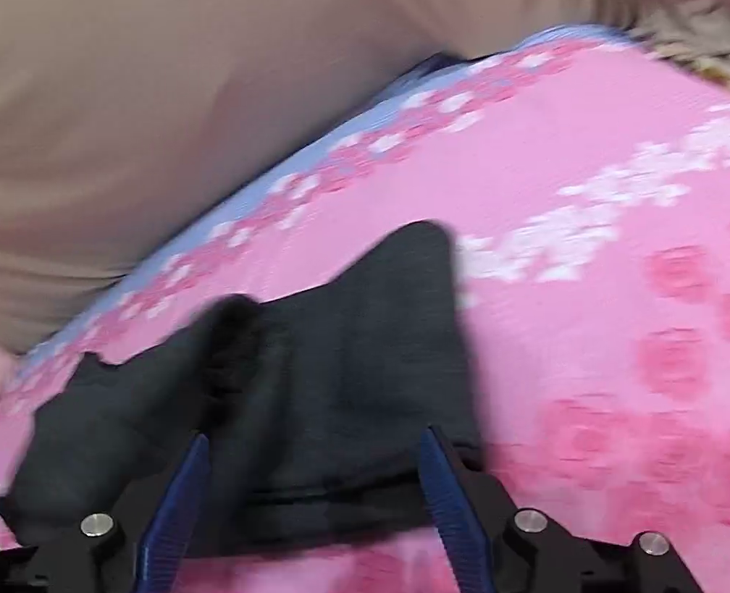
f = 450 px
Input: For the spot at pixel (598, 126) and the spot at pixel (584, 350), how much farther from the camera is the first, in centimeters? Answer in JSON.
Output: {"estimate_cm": 11.0}
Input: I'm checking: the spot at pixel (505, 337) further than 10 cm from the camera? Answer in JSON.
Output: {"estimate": true}
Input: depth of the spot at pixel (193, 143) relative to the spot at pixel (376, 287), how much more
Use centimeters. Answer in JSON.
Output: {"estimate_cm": 28.9}
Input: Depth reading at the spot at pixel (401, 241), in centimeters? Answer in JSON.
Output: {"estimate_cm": 23.8}
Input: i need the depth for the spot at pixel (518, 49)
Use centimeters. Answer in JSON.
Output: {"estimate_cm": 44.9}
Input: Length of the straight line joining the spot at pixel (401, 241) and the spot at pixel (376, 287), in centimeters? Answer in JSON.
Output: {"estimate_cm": 3.6}
